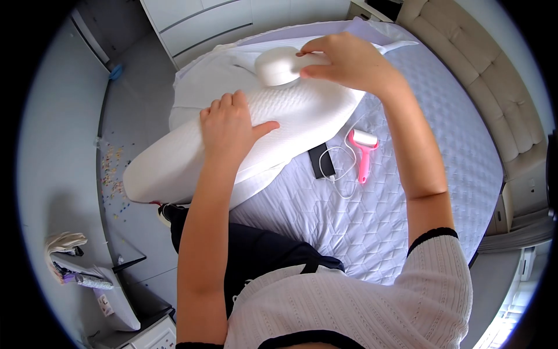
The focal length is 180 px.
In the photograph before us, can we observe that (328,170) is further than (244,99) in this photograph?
Yes

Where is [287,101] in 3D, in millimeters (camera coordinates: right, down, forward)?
(-1, -123, 279)

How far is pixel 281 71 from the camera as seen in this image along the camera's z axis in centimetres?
23.4

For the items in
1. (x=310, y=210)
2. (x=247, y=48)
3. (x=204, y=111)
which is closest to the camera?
(x=204, y=111)

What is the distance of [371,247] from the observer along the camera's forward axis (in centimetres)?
52.9

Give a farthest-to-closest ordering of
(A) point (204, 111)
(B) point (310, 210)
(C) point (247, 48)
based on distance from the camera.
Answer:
1. (C) point (247, 48)
2. (B) point (310, 210)
3. (A) point (204, 111)

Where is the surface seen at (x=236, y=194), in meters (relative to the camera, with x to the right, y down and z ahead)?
(-0.164, 0.060, 0.551)

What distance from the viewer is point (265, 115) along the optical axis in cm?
28.1

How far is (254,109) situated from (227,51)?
0.624 meters

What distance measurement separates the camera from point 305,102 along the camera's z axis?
28.6cm

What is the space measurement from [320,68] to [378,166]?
0.521m

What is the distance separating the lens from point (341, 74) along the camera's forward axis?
17.6 cm

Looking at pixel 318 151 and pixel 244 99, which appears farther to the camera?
pixel 318 151

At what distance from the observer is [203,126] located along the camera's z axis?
0.843 feet

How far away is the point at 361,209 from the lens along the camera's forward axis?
56.1cm

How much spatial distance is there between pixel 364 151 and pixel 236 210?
1.571 ft

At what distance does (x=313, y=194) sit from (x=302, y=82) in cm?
37.0

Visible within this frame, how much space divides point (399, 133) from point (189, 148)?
314mm

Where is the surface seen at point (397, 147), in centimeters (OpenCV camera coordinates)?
(15.9, -4.1, 22.1)

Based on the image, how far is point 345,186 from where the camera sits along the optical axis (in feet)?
1.875

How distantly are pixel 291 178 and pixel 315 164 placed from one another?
91 millimetres

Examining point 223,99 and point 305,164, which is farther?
point 305,164

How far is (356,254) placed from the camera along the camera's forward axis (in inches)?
20.74
